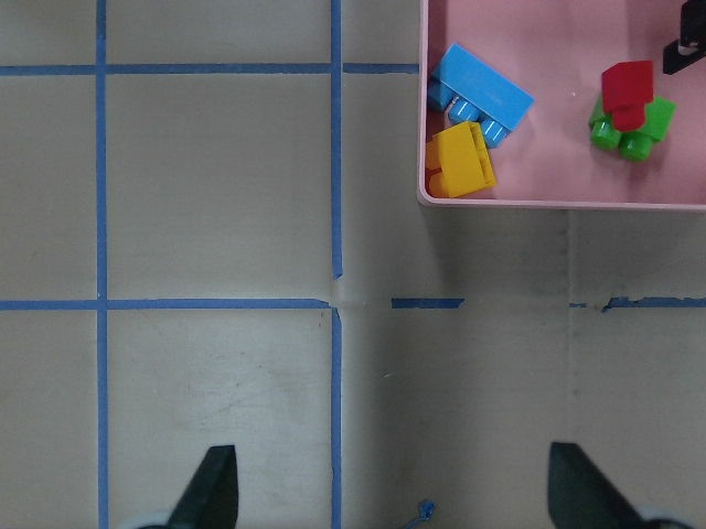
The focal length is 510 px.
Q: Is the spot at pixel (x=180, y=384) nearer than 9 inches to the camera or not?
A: no
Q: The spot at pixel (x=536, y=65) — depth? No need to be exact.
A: about 20 inches
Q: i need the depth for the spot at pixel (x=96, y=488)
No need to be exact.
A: about 21 inches
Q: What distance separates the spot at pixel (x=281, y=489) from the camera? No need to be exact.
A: about 21 inches
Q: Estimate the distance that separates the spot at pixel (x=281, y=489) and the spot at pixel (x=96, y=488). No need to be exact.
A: about 8 inches
